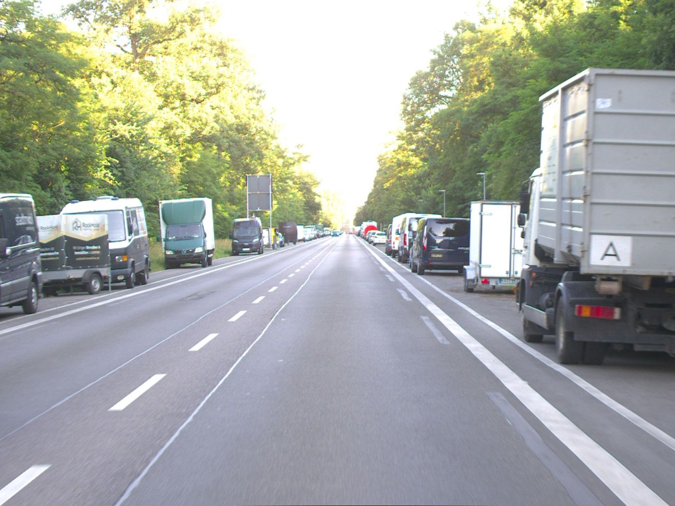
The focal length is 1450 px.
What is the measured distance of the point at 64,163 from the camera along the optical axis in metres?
67.7

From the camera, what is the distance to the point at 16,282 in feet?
86.9

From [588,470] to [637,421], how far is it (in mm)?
2805

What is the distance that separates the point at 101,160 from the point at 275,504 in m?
61.8

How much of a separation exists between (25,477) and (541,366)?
28.3ft

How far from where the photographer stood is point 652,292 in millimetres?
14767

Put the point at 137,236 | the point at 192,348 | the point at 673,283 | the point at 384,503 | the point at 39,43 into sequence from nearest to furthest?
the point at 384,503, the point at 673,283, the point at 192,348, the point at 137,236, the point at 39,43

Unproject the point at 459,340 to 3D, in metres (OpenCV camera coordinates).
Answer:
(1.72, 1.23, 20.31)

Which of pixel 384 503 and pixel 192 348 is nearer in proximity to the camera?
pixel 384 503

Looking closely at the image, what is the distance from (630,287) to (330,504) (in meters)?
7.13

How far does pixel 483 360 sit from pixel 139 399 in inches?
209

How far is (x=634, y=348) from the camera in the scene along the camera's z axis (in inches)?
624

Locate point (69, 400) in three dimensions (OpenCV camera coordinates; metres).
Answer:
(-2.46, 1.35, 13.34)

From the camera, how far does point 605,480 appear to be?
29.6 feet

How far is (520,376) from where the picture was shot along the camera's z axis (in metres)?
15.4

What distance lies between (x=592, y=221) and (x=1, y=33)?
36.9 meters

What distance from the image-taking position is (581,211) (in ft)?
51.5

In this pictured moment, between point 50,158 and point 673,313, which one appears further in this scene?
point 50,158

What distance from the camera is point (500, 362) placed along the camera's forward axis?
17102 mm

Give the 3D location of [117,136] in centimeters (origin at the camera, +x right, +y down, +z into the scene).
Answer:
(-1087, -572, 7158)

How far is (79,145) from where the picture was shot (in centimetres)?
6601

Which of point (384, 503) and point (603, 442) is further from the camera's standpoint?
point (603, 442)

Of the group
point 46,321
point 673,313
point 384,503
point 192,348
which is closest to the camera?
point 384,503
